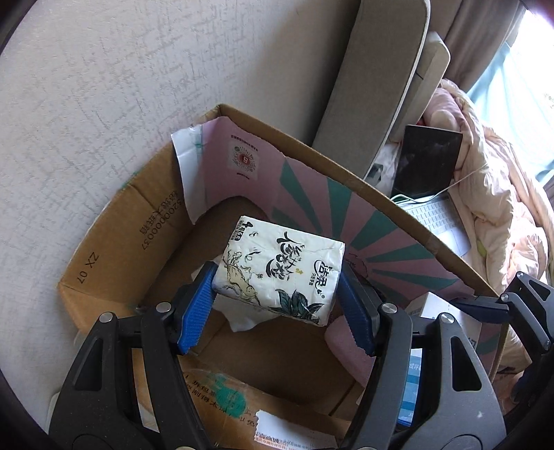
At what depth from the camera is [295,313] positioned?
9.5 cm

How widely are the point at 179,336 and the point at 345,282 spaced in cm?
7.6

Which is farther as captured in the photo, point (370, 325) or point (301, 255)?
point (301, 255)

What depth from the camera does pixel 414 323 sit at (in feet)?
0.213

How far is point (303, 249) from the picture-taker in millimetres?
106

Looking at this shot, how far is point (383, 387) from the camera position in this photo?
40 mm

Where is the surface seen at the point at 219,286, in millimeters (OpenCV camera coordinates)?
(-30, 31, 100)

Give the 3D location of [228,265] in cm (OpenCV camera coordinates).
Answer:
(-2.5, 2.0, 10.4)

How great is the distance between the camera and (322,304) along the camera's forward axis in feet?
0.311

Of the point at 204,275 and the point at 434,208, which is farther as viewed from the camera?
the point at 434,208

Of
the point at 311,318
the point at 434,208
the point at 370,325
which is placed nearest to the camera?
the point at 370,325

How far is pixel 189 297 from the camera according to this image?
81 mm

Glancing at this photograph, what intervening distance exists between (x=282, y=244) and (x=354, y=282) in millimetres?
41

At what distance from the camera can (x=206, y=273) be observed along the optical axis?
100 millimetres

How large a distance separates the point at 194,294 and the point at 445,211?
0.722 meters

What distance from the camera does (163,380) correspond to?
4.2cm

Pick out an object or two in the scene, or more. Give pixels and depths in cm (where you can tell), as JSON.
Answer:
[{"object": "wall", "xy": [86, 103]}, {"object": "pink striped liner", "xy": [311, 193]}, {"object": "grey headboard", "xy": [374, 80]}, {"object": "crumpled white scrap", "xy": [242, 317]}, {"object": "white ink-printed tissue pack", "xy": [280, 270], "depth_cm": 10.1}]
